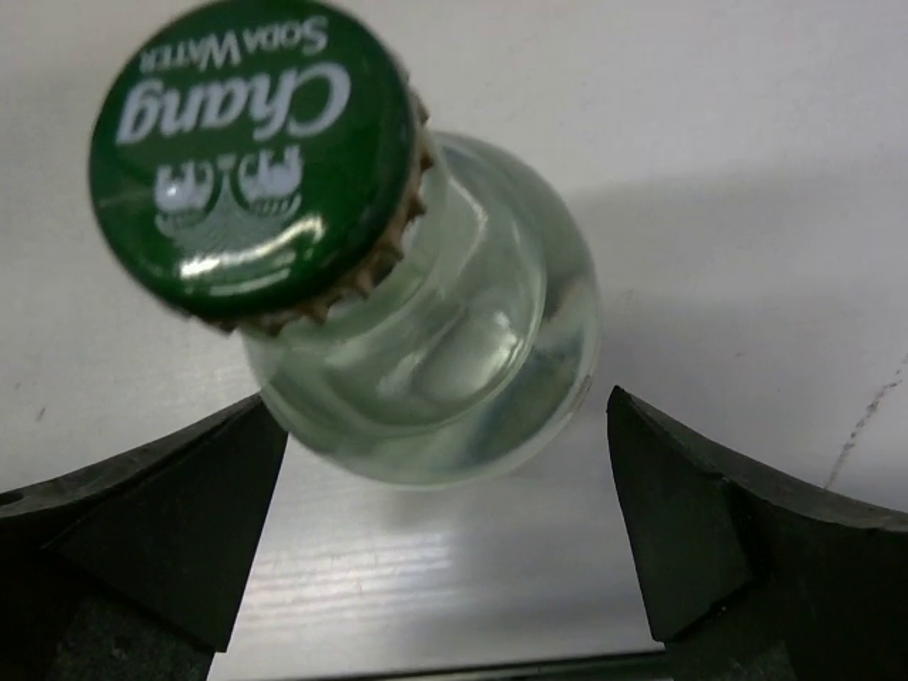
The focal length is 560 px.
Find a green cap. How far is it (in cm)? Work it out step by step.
Position in the image: (257, 138)
Edge pixels: (133, 275), (373, 35)
Apparent span = √((373 - 133)² + (275 - 35)²) = 339 px
Real span ≈ 2.7 cm
Distance from the camera = focal length · real span / apparent span = 560 · 2.7 / 339 = 4.5 cm
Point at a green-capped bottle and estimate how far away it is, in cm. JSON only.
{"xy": [314, 205], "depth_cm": 4.2}
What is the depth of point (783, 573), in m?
0.066
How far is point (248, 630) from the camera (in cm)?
20.5
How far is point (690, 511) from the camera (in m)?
0.094
